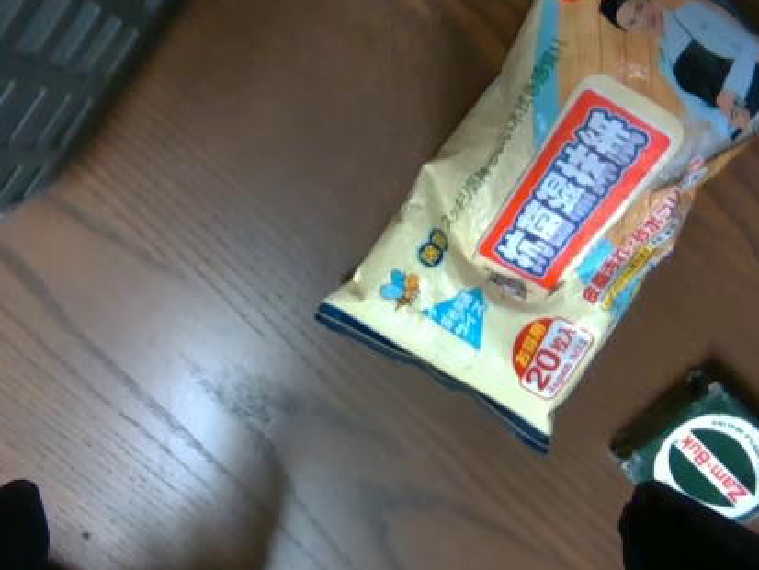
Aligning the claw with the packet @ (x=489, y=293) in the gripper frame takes 8 centimeters right and 4 centimeters down.
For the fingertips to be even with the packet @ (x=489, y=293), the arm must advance 18 centimeters.
